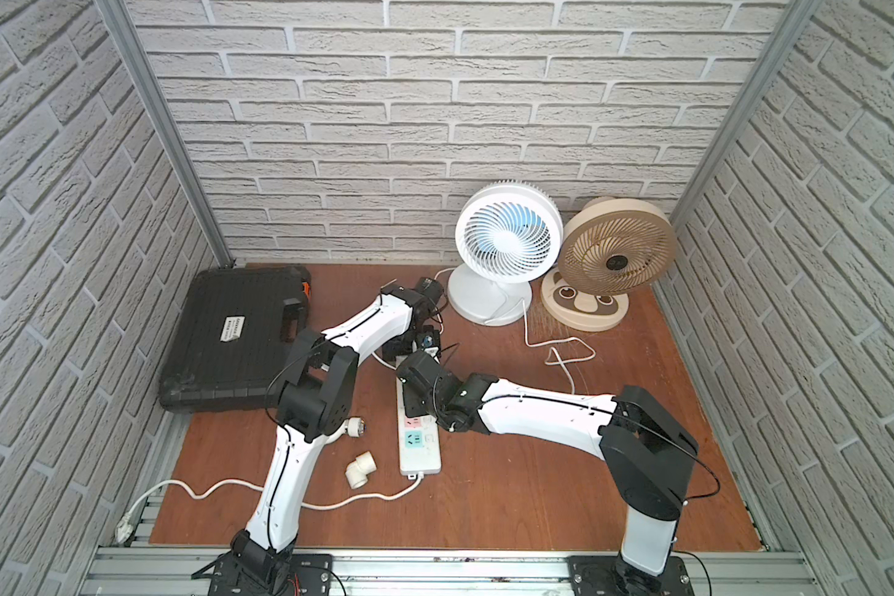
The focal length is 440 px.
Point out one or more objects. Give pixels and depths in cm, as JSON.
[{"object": "white pipe elbow fitting", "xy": [358, 472], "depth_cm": 84.5}, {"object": "beige bear desk fan", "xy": [611, 250], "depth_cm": 92.3}, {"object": "black plastic tool case", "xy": [238, 333], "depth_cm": 98.5}, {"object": "white desk fan", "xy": [507, 233], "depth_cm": 90.8}]
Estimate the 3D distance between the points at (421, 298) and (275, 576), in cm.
48.1
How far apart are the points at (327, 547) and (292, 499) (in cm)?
23.1
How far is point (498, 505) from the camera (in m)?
0.837
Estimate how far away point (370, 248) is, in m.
1.233
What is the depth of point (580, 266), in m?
0.960
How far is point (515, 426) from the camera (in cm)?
59.1
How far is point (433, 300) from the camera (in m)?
0.877
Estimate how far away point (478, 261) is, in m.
0.980
